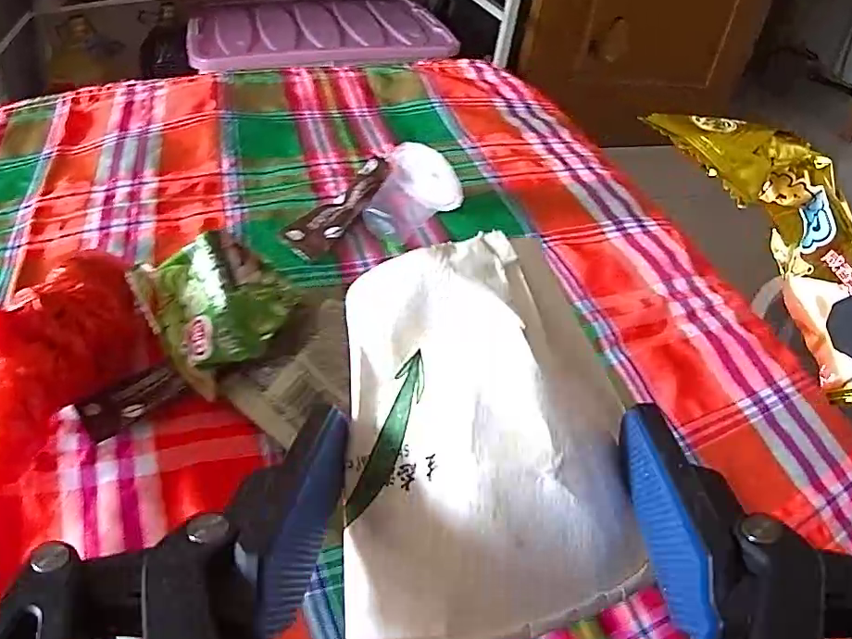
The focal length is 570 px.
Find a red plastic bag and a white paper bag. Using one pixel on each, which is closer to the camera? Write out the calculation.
Red plastic bag: pixel (28, 363), depth ≈ 14.4 cm
White paper bag: pixel (482, 419), depth ≈ 10.3 cm
Comparison: 10.3 < 14.4
Closer to the camera: white paper bag
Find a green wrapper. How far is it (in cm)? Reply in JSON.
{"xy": [222, 307], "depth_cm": 19.4}
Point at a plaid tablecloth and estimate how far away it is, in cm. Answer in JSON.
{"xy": [676, 298], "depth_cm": 30.2}
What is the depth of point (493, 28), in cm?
113.2
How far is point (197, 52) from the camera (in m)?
0.889
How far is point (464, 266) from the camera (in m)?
0.116
